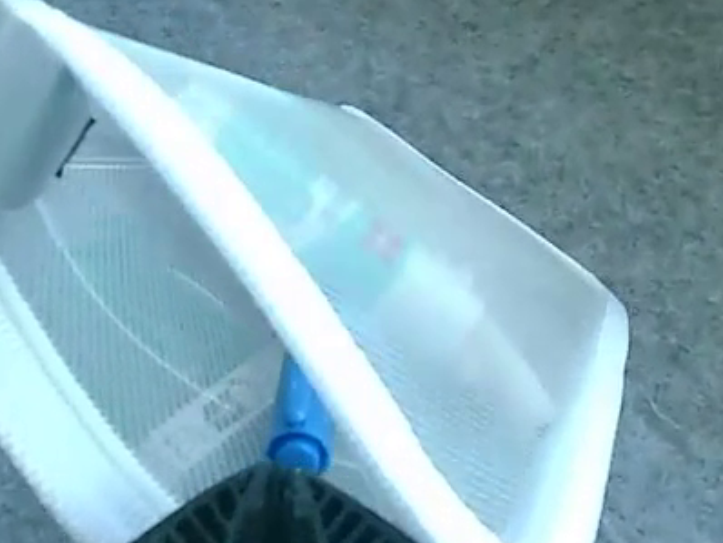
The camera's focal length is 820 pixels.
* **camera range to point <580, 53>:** 31.0 cm
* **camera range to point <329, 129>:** 27.6 cm
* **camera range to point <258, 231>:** 12.5 cm
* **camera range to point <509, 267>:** 25.2 cm
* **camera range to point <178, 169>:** 12.6 cm
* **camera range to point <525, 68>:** 30.4 cm
